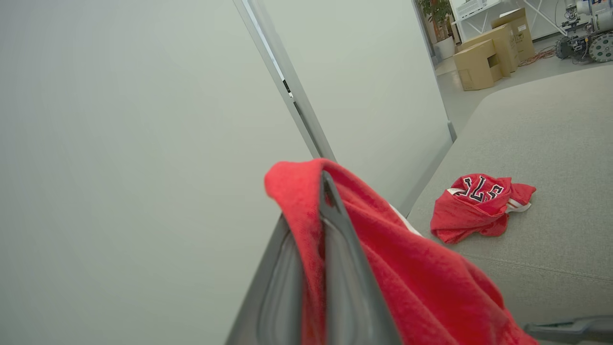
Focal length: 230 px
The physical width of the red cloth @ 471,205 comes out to 123 mm.
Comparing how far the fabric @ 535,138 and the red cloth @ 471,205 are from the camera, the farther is the fabric.
